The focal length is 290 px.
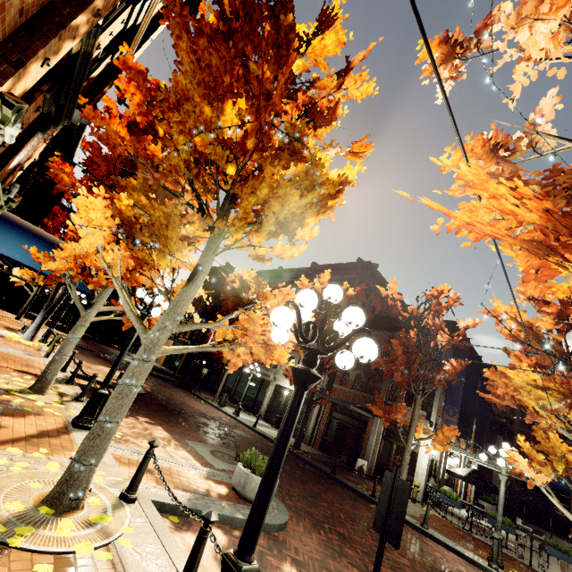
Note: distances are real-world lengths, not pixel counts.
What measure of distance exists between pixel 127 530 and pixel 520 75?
21.6ft

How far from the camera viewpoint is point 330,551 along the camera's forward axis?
5.83 m

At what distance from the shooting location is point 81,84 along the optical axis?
5.88 meters

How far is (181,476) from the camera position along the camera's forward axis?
620 centimetres

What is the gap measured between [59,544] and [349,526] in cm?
716

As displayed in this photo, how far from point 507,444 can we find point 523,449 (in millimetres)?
475

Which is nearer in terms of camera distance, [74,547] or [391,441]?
[74,547]

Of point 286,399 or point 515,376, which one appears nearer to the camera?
point 515,376

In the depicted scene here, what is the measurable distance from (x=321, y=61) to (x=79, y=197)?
19.6 ft

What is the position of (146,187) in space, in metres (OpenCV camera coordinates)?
(-3.99, -2.81, 8.15)

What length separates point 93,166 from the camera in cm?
779

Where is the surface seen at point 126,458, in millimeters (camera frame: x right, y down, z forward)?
(-3316, 3595, 5945)

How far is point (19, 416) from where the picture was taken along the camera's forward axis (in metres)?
5.91

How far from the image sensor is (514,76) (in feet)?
8.14

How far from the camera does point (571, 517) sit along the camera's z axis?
8.77 metres

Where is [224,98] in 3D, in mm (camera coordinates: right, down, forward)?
(-940, -2874, 4391)

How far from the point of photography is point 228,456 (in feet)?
31.4

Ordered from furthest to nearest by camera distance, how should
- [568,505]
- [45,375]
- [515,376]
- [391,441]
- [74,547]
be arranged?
[568,505]
[391,441]
[515,376]
[45,375]
[74,547]

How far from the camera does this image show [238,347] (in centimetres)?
564

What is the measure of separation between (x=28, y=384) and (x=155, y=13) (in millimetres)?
11751

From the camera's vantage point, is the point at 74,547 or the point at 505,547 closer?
the point at 74,547

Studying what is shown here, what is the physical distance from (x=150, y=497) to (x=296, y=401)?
3.75 meters

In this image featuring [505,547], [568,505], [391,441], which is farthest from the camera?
[568,505]
